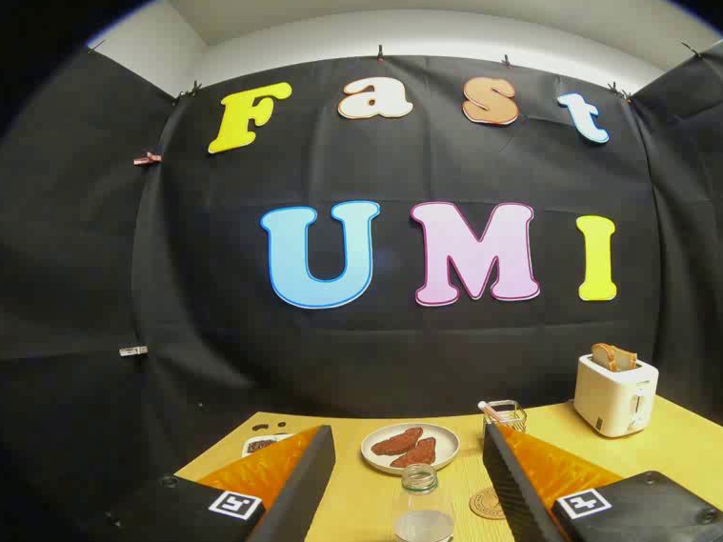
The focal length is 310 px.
Q1. How much farther away does point (279, 91) sit than point (332, 381)?
A1. Approx. 4.9 inches.

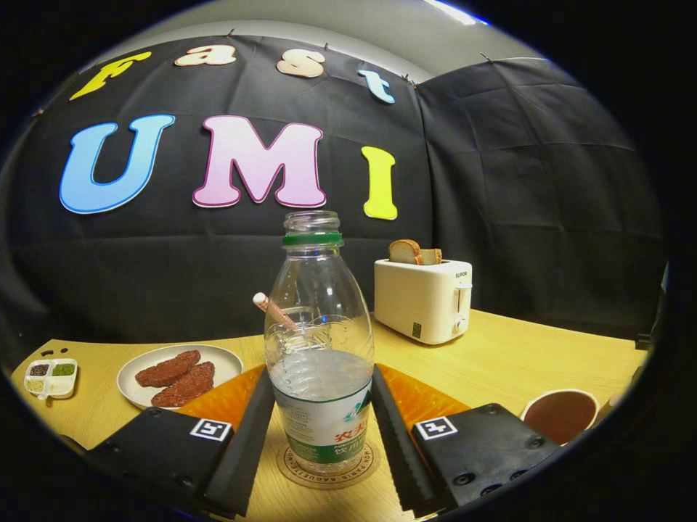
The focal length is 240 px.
Q2. How much farther away does the white toaster at (423, 299) sit than the striped straw at (273, 308)?
A2. Approx. 11.6 inches.

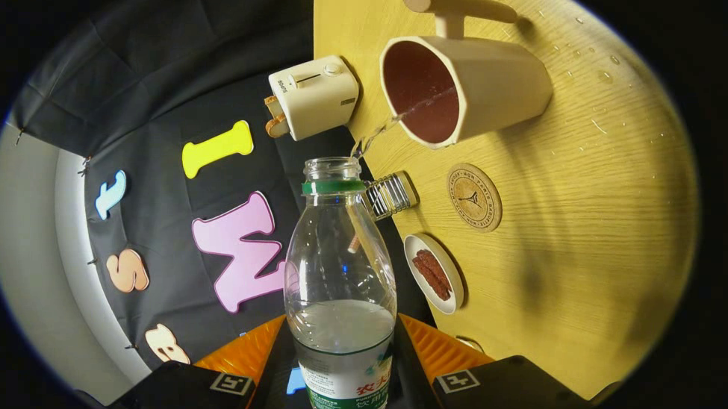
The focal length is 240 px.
Q3. How much farther away does point (190, 127) sit than the coaster at (474, 197)?
A3. Approx. 18.0 inches.

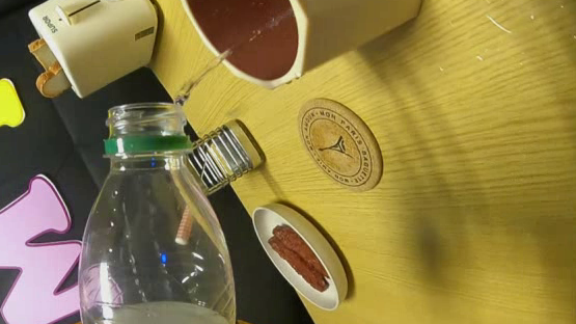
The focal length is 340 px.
Q4. How much farther away does the coaster at (340, 144) sit than the bottle at (158, 289)?
A4. Approx. 8.1 inches.

